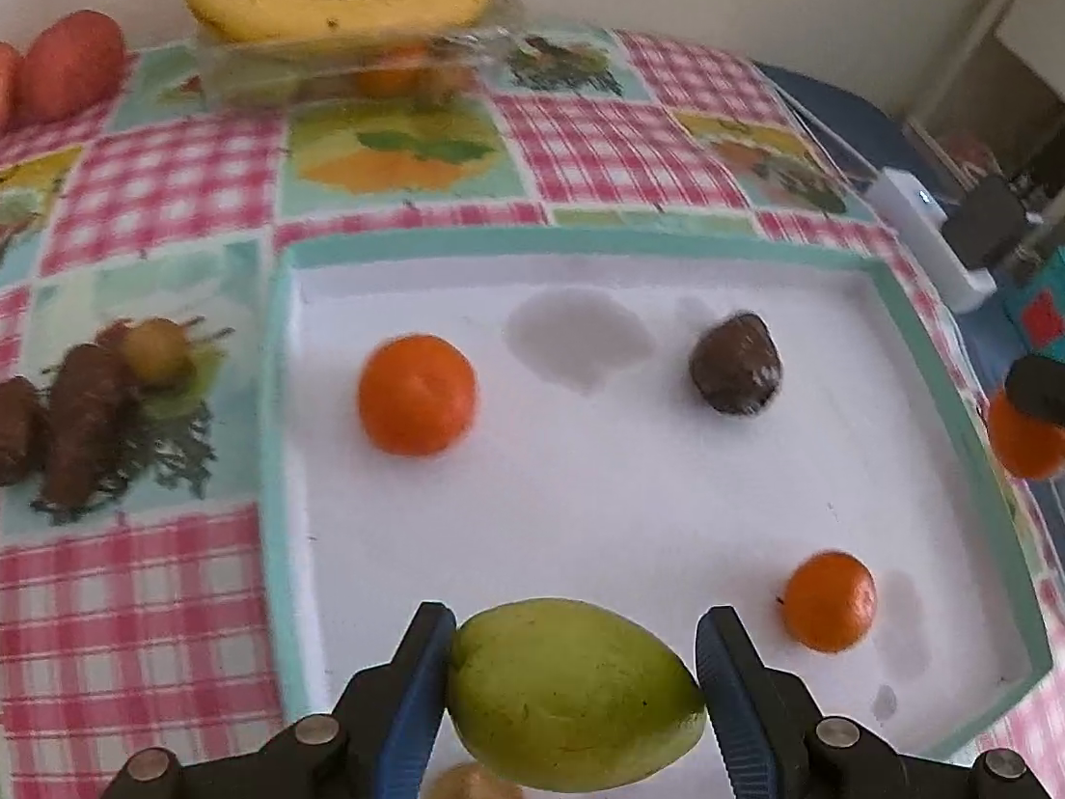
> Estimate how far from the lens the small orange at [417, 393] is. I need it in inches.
6.8
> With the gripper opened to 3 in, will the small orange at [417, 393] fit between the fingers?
Yep.
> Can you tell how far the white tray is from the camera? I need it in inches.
8.2
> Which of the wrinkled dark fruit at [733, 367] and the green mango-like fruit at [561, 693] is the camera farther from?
wrinkled dark fruit
